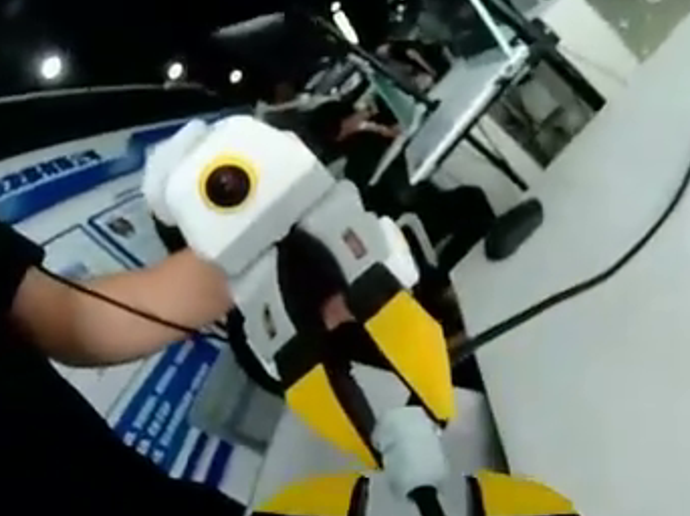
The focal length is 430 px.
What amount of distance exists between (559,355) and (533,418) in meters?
0.059

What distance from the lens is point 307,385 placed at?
0.542 feet

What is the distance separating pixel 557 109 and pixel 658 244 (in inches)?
96.74

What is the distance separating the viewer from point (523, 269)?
0.462 metres

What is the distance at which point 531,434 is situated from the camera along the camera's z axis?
11.38 inches

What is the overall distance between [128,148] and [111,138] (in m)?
0.123

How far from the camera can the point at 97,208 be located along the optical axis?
5.825 feet

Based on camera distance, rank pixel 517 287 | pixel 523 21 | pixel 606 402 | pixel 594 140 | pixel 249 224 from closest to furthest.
1. pixel 249 224
2. pixel 606 402
3. pixel 517 287
4. pixel 594 140
5. pixel 523 21

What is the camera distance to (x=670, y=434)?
7.12 inches

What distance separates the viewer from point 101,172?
195.1 cm

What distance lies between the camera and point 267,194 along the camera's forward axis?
18.4 centimetres

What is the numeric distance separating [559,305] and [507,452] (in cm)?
14.9

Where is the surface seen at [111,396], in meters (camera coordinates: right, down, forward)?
(-0.914, 0.516, 1.414)

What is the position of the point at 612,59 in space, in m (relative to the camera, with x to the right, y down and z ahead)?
(1.190, -0.935, 1.524)

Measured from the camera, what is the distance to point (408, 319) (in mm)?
168

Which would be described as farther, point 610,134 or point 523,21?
point 523,21

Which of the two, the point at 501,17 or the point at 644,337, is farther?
the point at 501,17

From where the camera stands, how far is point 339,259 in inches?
7.54

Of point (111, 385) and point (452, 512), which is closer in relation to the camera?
point (452, 512)

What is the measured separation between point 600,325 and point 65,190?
2123 mm

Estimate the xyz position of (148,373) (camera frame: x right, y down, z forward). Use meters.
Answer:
(-0.828, 0.468, 1.598)

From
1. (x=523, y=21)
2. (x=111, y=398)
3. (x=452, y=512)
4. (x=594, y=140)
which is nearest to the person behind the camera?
(x=452, y=512)

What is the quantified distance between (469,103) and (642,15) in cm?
312.7
